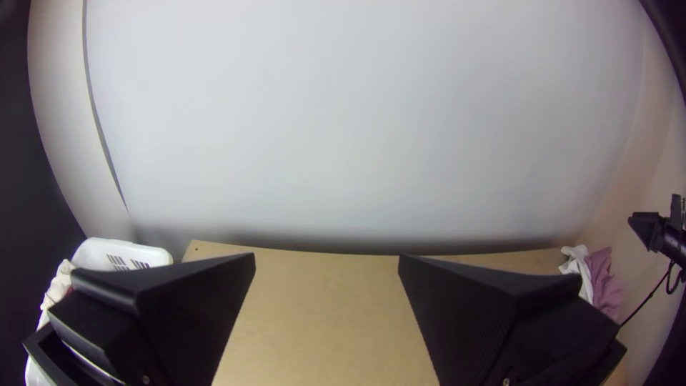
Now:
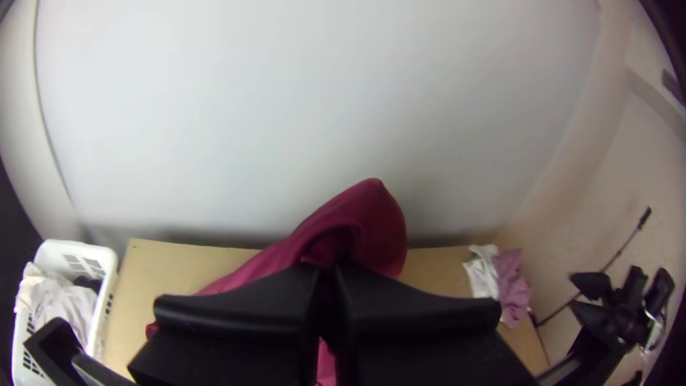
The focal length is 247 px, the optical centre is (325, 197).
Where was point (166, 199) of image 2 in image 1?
[236, 196]
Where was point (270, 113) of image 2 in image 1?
[368, 89]
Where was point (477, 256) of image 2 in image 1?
[572, 258]
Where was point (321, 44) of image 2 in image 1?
[418, 13]
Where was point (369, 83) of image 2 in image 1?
[470, 58]
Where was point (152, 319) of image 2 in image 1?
hidden
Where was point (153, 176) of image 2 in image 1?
[222, 167]
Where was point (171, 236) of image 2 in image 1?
[238, 240]
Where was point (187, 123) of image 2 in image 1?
[267, 101]
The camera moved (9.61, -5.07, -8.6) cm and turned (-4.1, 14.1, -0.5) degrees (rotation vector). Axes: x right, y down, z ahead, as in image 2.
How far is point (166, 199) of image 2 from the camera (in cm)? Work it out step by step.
Same point in image 1: (236, 196)
Lens distortion: too large to triangulate
Depth ≈ 59.6 cm
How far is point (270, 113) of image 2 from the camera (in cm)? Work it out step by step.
Same point in image 1: (368, 89)
Lens distortion: too large to triangulate
Depth ≈ 50.2 cm
